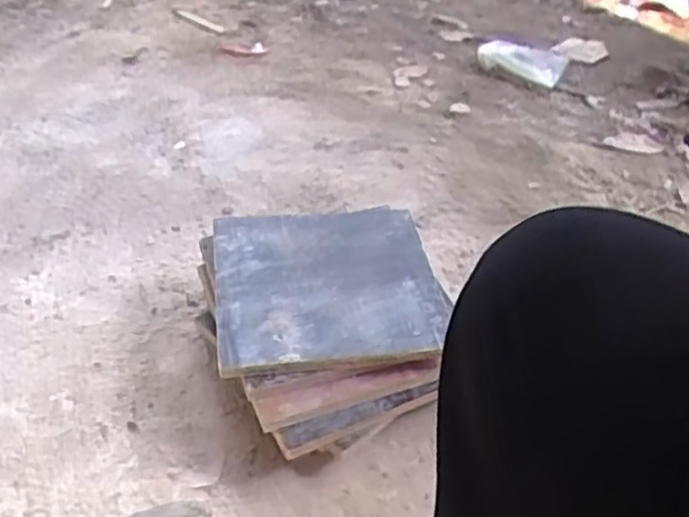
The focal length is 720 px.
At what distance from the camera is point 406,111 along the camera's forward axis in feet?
4.628

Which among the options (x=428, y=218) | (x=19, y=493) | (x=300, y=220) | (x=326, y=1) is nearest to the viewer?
(x=19, y=493)

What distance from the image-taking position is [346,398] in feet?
2.395

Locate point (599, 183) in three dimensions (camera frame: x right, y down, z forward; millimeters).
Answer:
(441, -130, 1250)

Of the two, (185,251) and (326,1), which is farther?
(326,1)

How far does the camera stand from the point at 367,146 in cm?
128.5

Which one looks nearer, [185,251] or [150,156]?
[185,251]

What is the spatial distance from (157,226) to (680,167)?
3.080ft

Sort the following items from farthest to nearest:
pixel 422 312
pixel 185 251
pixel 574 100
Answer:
pixel 574 100 → pixel 185 251 → pixel 422 312

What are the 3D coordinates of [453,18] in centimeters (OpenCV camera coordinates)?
(30.2, -66.3, 199.4)

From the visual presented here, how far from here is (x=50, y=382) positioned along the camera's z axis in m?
0.783

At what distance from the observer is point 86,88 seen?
1279 mm

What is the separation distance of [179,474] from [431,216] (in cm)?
57.2

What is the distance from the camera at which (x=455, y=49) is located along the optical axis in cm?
179.5

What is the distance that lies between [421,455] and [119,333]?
1.247 feet

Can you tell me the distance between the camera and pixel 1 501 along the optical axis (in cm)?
67.8

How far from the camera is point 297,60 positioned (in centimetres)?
172.2

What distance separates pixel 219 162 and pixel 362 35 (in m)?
0.914

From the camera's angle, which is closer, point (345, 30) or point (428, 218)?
point (428, 218)

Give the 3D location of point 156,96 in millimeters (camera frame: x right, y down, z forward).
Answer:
(-352, -303, 1353)

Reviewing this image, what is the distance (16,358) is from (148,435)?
18.7cm

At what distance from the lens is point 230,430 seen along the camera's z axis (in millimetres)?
771

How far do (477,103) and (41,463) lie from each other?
3.589 ft
